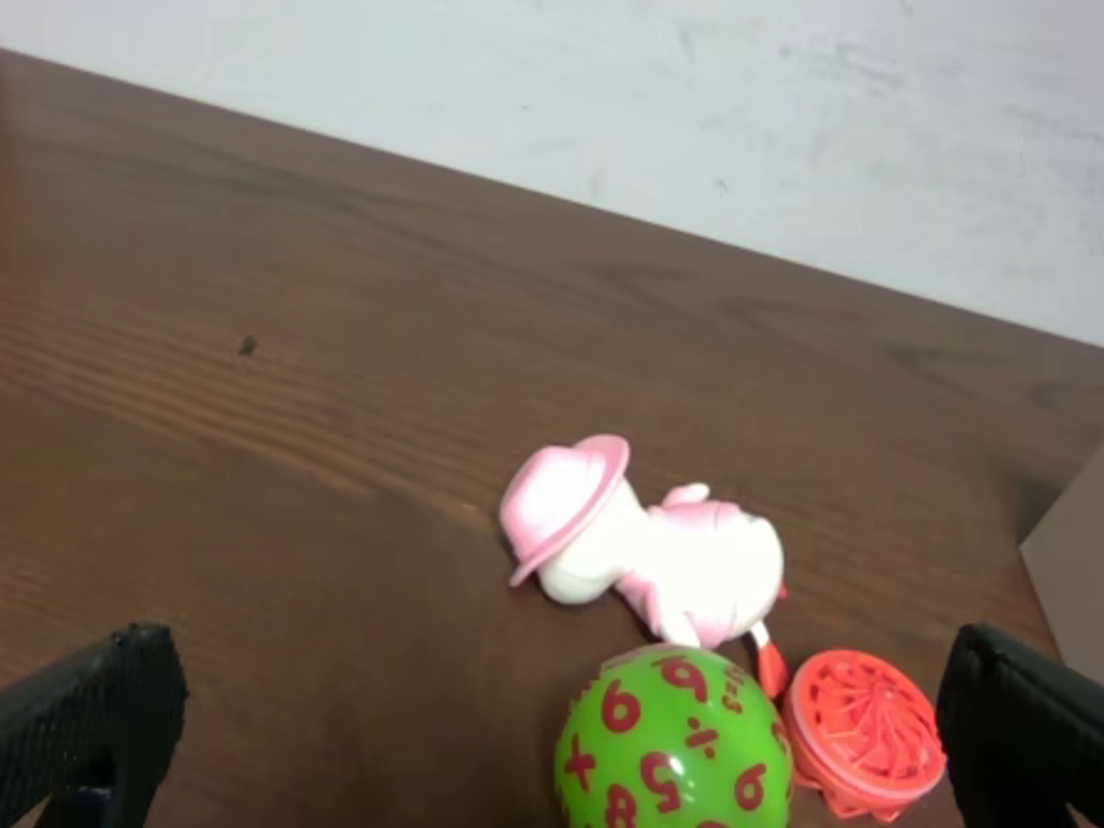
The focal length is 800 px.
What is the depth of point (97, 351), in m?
0.367
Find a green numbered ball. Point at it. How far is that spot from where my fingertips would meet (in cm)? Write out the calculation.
Where the fingertips would meet: at (538, 669), depth ≈ 9.5 cm
Green numbered ball: at (671, 757), depth ≈ 19.8 cm
Ahead = object depth - fingertip depth = 19.8 - 9.5 = 10.3 cm
Right of the fingertips ≈ 3.2 cm
Down from the fingertips ≈ 5.9 cm
Distance = √(ahead² + right² + down²) = √(10.3² + 3.2² + 5.9²) = 12.3 cm
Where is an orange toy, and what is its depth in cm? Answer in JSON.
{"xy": [856, 713], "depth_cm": 26.6}
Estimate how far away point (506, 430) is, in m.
0.382
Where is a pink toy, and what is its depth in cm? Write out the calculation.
Pixel: (686, 555)
Edge pixels: (511, 487), (774, 599)
Span in the image = √((774 - 511)² + (599 - 487)²) = 286 px
Real span ≈ 10.2 cm
Distance = focal length × real span / span in the image = 800 × 10.2 / 286 = 28.5 cm
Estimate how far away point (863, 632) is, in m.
0.326
